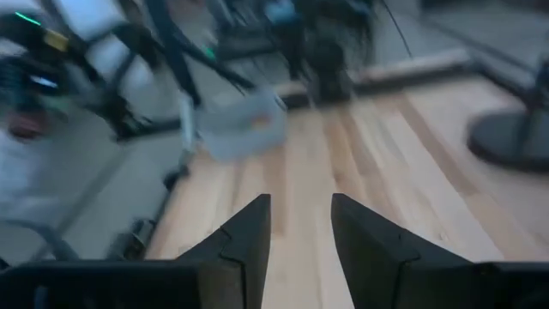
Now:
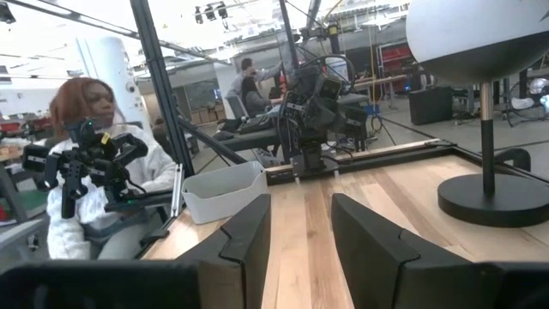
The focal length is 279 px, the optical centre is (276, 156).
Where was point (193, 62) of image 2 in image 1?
out of view
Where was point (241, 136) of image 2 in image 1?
[240, 44]
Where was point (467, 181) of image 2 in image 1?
[501, 119]
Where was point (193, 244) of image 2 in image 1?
[219, 185]
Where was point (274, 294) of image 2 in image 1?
[314, 245]
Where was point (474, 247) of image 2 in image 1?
[506, 197]
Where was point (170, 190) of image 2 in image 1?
[177, 119]
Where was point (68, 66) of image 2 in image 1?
out of view
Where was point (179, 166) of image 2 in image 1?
[186, 96]
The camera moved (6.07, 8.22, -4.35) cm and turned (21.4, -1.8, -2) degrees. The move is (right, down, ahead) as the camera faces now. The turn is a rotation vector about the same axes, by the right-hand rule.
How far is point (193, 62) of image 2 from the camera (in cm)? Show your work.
In image 1: out of view, so can't triangulate
Estimated depth ~ 467.1 cm
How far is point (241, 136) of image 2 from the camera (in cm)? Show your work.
In image 1: (240, 44)
Lens distortion: small
With the camera's turn undone = (240, 44) rotated by (-21.4, 1.8, 2) degrees = (253, 153)
Parallax in y = 153 - 136 = 17 px
Pixels from centre = 153 - 156 = -3 px
Depth = (focal length * move down - pixels from centre * move ahead) / parallax = (279 * 8.22 - (-3) * (-4.35)) / 17 = (2293.38 - 13.05) / 17 = 2280.33 / 17 = 134.1 cm
